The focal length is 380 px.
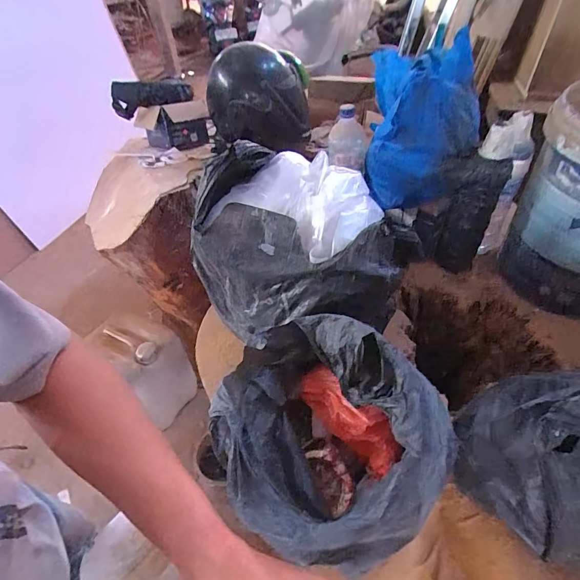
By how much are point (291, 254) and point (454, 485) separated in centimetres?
43.8

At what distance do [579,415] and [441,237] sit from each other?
49.1cm

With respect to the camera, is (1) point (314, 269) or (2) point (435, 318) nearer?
(1) point (314, 269)

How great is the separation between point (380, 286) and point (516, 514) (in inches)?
13.93

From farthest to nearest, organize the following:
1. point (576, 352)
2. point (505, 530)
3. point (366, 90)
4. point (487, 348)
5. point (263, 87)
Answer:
point (366, 90)
point (263, 87)
point (487, 348)
point (576, 352)
point (505, 530)

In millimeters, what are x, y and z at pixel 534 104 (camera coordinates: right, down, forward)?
(855, -650, 1329)

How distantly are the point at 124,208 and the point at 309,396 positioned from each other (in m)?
0.748

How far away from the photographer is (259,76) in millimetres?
991

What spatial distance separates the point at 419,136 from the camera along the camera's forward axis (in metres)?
0.688

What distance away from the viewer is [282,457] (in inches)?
21.37

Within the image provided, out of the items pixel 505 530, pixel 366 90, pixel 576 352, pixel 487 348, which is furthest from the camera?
pixel 366 90

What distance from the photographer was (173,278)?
1146 millimetres

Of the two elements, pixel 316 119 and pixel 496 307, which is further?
pixel 316 119

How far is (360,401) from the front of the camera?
515 mm

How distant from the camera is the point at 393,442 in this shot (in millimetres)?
495

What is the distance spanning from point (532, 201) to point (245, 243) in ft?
1.802

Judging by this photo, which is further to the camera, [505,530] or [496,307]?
[496,307]

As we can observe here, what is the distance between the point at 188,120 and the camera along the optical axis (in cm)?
126.7

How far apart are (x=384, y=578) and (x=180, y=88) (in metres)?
1.217

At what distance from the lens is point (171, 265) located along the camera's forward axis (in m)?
1.071

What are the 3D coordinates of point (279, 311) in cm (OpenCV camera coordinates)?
(-1.7, 3.4, 61.5)

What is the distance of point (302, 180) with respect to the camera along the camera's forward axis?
0.613m

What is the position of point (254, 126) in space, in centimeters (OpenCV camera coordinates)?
(-10.0, -45.7, 106.4)
